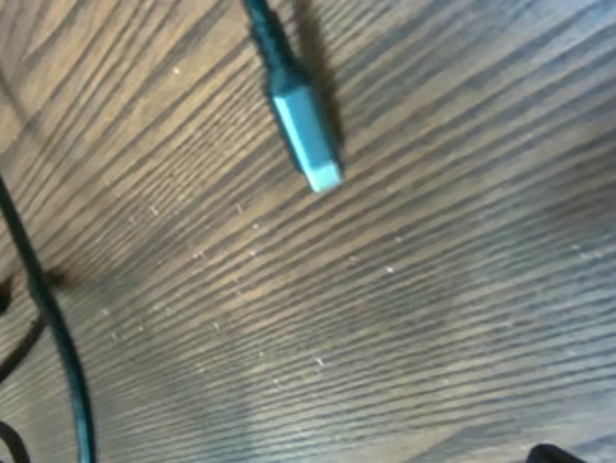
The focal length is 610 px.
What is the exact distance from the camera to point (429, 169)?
13.7cm

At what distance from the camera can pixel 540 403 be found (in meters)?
0.148

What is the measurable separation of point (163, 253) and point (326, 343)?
62 mm

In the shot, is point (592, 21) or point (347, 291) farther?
point (347, 291)

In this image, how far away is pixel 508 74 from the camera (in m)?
0.121

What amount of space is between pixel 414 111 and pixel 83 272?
0.151 metres

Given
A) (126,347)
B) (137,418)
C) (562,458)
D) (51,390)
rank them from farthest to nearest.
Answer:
(51,390) > (137,418) > (126,347) > (562,458)

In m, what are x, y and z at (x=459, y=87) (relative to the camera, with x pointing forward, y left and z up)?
(0.127, -0.030, 0.029)

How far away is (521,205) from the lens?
0.131m

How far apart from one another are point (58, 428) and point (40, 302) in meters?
0.097

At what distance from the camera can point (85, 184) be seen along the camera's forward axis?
0.674 ft

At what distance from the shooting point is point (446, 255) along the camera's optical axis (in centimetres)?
14.4

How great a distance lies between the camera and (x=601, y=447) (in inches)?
5.70

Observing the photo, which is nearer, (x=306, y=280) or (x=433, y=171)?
(x=433, y=171)

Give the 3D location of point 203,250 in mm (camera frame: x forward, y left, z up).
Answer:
(187, 33, -6)

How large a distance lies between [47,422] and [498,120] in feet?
0.942

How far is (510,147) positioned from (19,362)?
269mm

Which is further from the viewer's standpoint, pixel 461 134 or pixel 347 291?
pixel 347 291

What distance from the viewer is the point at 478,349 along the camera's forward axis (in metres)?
0.151

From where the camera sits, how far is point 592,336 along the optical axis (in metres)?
0.135

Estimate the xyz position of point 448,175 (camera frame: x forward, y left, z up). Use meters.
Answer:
(0.136, -0.029, 0.012)

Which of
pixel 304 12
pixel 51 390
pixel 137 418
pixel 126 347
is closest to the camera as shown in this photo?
pixel 304 12
